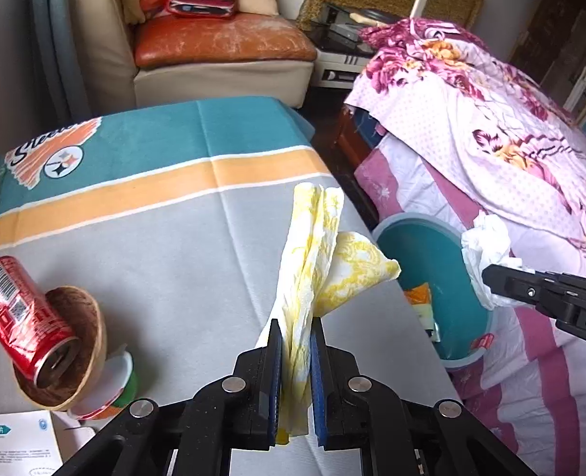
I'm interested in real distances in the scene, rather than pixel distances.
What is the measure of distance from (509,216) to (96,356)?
55.8 cm

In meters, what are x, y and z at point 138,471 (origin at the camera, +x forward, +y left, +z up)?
(0.043, 0.034, -0.051)

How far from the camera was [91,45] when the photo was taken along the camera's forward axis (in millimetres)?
574

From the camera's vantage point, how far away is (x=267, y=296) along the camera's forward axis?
242mm

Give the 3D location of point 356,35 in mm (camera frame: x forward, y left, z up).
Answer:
(1270, -331, 1076)

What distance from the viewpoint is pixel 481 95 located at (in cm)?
44.9

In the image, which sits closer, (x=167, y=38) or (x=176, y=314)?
(x=176, y=314)

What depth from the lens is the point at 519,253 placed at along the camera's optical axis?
0.389 metres

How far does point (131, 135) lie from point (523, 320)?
666 millimetres

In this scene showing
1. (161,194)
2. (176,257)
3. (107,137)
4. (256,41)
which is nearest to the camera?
(176,257)

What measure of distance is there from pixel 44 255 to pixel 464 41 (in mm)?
883

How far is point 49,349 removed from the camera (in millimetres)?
132

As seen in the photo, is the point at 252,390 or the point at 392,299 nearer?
the point at 252,390

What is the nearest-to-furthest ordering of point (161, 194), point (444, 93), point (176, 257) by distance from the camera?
point (176, 257) → point (161, 194) → point (444, 93)

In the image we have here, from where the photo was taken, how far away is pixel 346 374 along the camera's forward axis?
83 mm

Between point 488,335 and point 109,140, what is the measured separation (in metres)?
0.569

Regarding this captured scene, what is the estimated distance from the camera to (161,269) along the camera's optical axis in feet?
0.780

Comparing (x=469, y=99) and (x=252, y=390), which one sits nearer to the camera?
(x=252, y=390)

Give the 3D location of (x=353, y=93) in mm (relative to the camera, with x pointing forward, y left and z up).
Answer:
(685, -153, 371)

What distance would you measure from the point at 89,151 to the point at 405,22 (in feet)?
2.411

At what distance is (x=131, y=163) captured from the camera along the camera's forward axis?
301 millimetres

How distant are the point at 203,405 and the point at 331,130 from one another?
1368 mm

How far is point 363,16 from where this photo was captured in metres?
1.069
